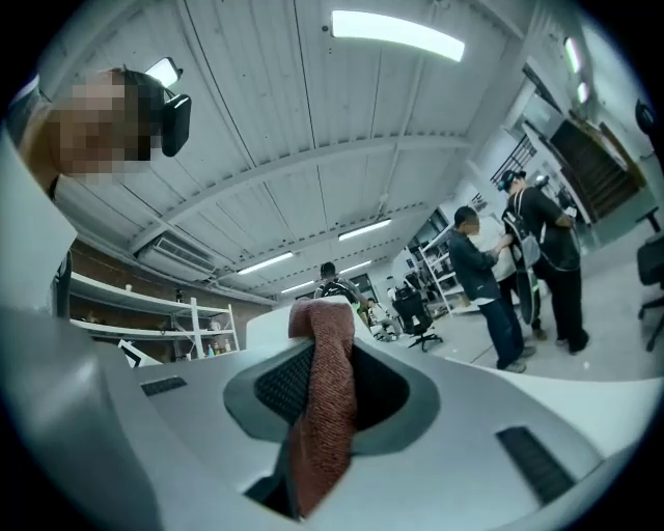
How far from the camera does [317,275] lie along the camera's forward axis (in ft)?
17.04

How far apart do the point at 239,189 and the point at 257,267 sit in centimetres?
183.5

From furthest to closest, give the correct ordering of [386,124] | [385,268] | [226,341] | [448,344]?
[385,268], [226,341], [448,344], [386,124]

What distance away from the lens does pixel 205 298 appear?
336.0cm

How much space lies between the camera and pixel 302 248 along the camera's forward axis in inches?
135.99

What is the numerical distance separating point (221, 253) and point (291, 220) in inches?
65.24

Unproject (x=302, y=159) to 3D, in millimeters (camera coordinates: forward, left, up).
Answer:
(1588, 346, 1169)

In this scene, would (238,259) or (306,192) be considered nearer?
(306,192)

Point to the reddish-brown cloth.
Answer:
[324, 406]

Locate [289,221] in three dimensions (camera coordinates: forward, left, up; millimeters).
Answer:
(2783, 788, 738)

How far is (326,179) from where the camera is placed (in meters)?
2.18

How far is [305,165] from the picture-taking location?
163.4 centimetres

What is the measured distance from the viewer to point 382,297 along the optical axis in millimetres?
5173

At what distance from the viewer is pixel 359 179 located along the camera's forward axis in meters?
2.36

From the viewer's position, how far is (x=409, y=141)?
5.535 feet

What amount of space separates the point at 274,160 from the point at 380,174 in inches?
66.39

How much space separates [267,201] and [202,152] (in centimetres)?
111.0

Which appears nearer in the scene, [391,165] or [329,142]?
[329,142]
